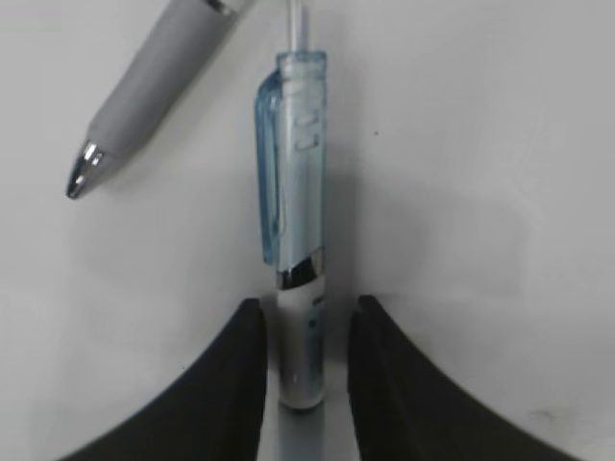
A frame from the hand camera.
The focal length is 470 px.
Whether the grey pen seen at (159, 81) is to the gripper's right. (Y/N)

N

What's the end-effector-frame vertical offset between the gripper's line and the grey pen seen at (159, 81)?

5.7 cm up

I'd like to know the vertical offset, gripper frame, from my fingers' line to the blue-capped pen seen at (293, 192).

3.6 cm up

